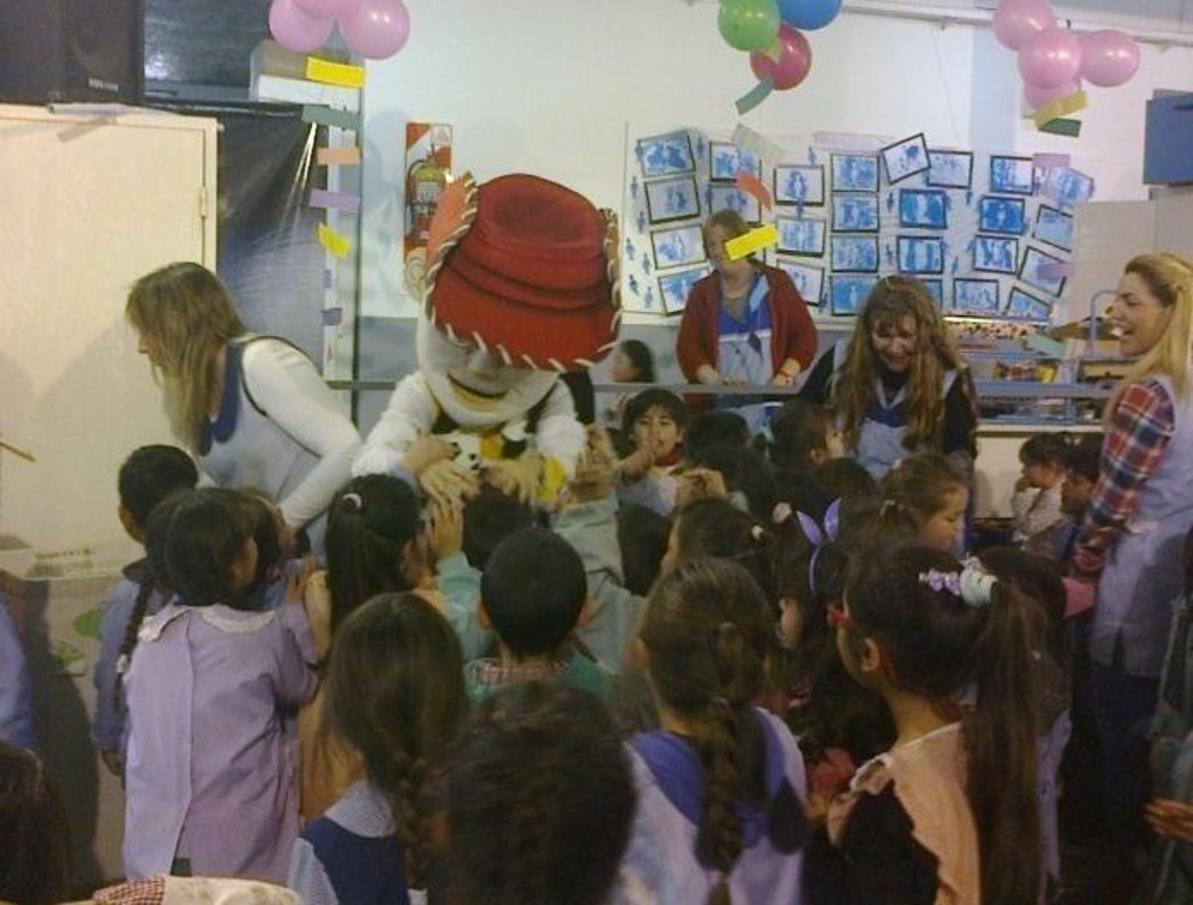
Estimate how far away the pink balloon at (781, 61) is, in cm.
591.8
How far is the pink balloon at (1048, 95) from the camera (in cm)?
613.3
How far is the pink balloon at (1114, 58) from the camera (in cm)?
618.8
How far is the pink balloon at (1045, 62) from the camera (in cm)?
597.3
